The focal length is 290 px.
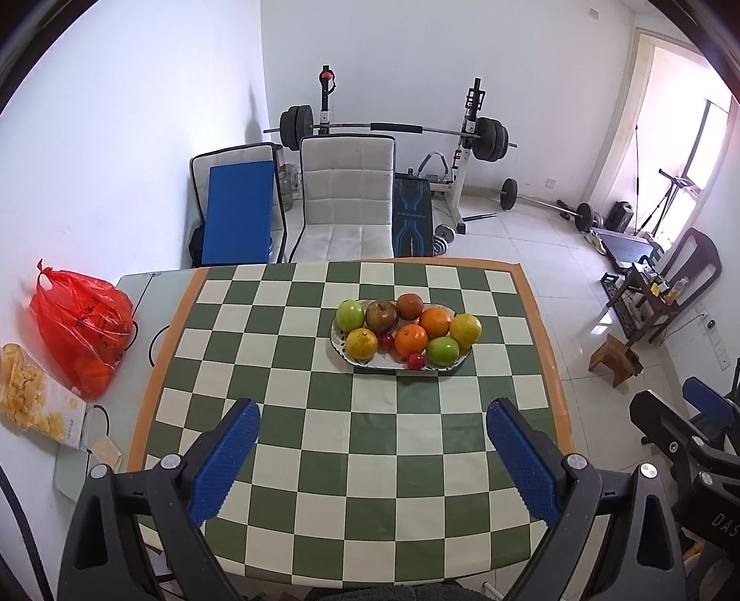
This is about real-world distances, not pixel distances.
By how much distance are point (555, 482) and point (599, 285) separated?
2.461 metres

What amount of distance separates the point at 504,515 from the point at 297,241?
4.002ft

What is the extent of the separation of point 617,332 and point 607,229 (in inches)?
61.52

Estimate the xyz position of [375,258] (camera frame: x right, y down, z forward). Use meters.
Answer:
(0.020, -0.171, 1.172)

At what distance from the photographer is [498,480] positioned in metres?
0.396

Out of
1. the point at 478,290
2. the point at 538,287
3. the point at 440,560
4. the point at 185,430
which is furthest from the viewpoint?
the point at 538,287

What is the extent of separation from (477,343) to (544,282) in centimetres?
153.5

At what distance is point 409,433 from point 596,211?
308.1cm

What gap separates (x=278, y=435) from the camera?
445 millimetres

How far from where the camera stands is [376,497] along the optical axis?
1.266ft

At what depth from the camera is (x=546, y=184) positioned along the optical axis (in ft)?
7.474

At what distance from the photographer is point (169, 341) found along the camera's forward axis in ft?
1.809

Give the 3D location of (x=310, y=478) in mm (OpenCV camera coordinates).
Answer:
(-98, 285, 402)

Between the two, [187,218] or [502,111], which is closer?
[187,218]

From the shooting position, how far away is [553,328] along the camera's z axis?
1.503 metres

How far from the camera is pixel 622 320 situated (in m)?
1.534

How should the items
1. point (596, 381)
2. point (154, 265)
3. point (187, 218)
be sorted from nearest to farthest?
1. point (154, 265)
2. point (187, 218)
3. point (596, 381)

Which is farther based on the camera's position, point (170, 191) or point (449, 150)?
point (449, 150)

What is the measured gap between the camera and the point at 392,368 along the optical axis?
50.8cm

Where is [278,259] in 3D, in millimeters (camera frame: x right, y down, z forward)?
(-382, -176, 1180)

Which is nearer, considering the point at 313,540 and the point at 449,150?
the point at 313,540

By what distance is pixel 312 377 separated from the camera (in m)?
0.521

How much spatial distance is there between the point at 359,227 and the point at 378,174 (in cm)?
26.1
